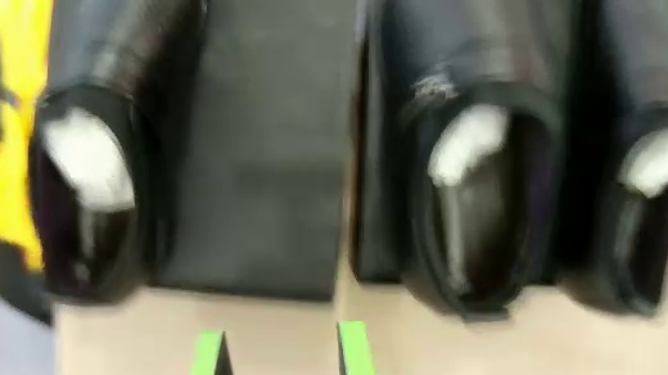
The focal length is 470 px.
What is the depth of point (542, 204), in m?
0.21
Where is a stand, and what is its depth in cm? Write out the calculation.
Position in the image: (265, 141)
Endpoints: (193, 101), (347, 121)
Apparent size = √((347 - 193)² + (121 - 101)²) = 155 px
Real size ≈ 9.9 cm
Distance = focal length × real size / apparent size = 470 × 9.9 / 155 = 30.0 cm
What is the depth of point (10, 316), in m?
1.42
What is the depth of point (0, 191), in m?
0.77
